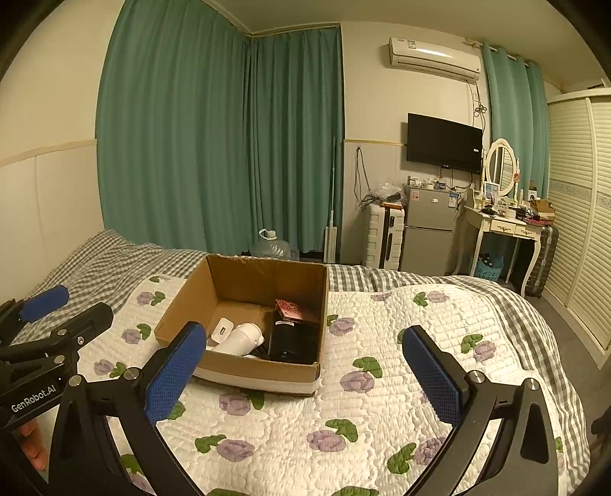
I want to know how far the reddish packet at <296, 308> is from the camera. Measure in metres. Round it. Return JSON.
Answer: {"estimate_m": 0.40}
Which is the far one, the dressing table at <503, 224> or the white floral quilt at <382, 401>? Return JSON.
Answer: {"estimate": "dressing table"}
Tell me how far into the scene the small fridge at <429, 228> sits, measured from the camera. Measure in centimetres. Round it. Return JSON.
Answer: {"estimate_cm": 161}
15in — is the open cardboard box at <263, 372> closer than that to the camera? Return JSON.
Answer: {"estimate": true}
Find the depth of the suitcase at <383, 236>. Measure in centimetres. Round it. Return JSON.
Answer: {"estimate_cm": 169}
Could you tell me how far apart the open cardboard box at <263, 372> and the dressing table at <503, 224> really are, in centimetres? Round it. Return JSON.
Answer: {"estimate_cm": 196}
